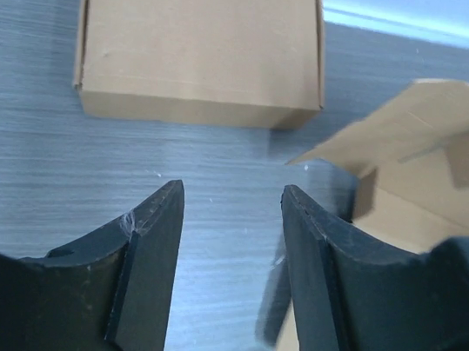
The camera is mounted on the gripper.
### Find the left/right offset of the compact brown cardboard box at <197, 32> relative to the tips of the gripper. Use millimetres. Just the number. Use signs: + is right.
-37

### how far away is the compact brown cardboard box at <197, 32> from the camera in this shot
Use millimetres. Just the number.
359

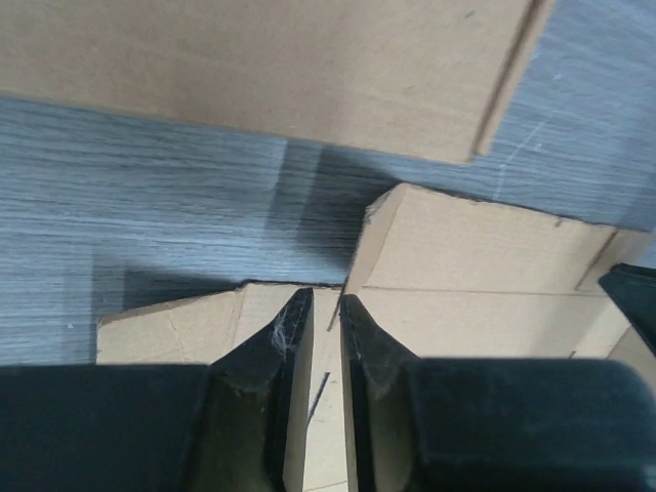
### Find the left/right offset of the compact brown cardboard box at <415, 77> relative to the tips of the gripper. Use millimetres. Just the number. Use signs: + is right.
+24

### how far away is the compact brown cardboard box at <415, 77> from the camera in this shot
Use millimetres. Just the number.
99

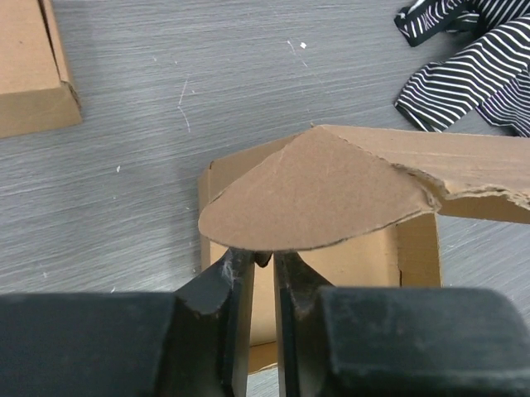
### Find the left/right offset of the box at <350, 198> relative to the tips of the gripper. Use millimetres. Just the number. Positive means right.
+23

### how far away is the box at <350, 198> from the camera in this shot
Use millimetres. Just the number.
79

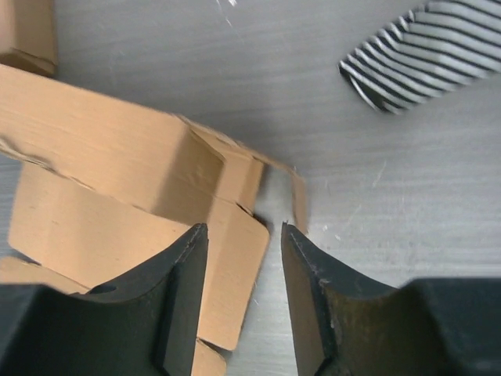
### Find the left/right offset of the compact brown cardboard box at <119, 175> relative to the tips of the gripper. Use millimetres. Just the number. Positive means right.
-75

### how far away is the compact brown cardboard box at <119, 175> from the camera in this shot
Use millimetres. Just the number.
186

